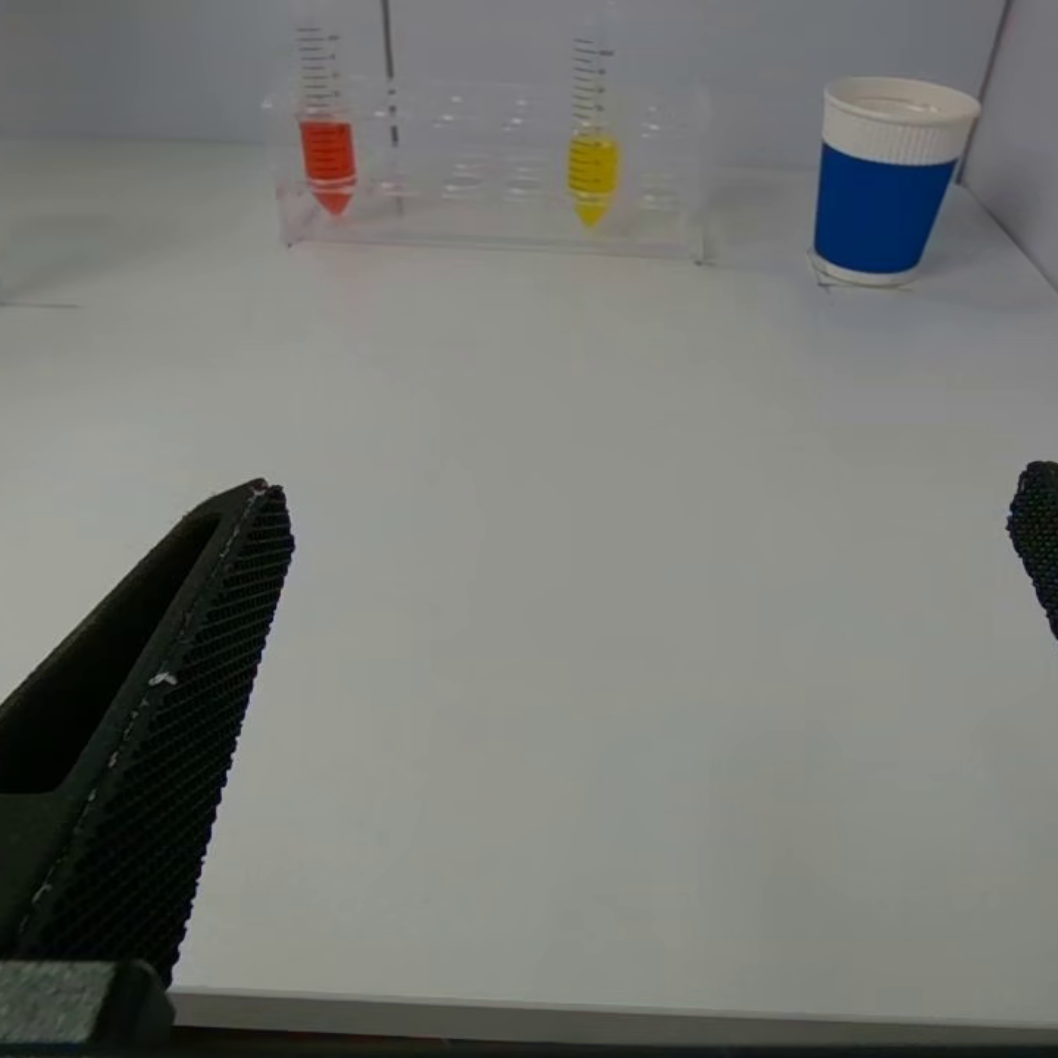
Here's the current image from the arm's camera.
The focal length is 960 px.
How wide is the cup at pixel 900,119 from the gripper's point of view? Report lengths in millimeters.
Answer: 63 millimeters
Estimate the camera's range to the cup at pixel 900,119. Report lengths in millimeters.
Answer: 454 millimeters
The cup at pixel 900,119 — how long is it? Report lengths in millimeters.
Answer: 108 millimeters
